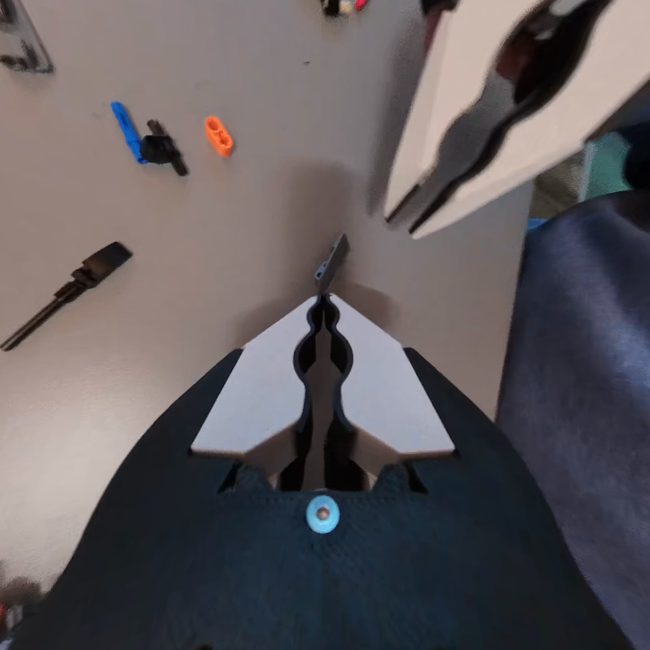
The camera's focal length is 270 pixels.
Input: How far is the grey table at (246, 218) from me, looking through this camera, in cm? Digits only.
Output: 14.4
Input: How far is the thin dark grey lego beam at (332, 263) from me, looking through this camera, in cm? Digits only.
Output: 15.5
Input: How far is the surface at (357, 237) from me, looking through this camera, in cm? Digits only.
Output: 17.0
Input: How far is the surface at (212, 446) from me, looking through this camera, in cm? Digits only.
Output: 6.4
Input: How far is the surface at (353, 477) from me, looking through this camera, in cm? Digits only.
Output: 16.9
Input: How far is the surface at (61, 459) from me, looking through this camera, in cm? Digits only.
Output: 11.5
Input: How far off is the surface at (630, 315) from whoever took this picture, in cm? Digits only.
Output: 17.0
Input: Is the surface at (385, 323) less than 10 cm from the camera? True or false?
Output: False.
